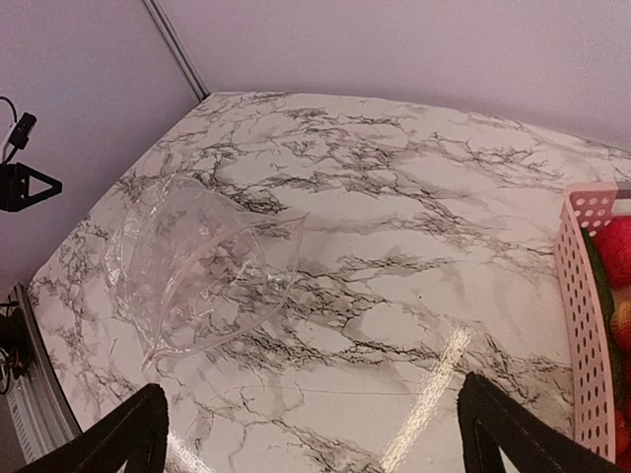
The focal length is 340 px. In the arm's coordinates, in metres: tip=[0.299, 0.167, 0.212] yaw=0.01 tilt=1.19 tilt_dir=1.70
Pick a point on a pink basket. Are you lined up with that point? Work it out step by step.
Pink basket: at (588, 204)
Going straight down, the gripper lands at: (384, 448)
Offset right in the picture ≈ 0.231 m
Offset up in the picture ≈ 0.154 m
Picture right, in the arm's axes = (cos(yaw), sin(yaw)) = (cos(0.01), sin(0.01)) = (1.000, 0.010)
Picture up, in the arm's axes = (-sin(yaw), cos(yaw)) = (-0.010, 1.000)
Move = offset right * picture right + offset up * picture up = 0.231 * (1.000, 0.010) + 0.154 * (-0.010, 1.000) = (0.229, 0.156) m
New position = tip + move = (0.299, 0.167) + (0.229, 0.156) = (0.528, 0.323) m
Length of the move = sqrt(0.229^2 + 0.156^2) = 0.277 m
Lined up (within 0.02 m)? 0.277 >= 0.02, so no
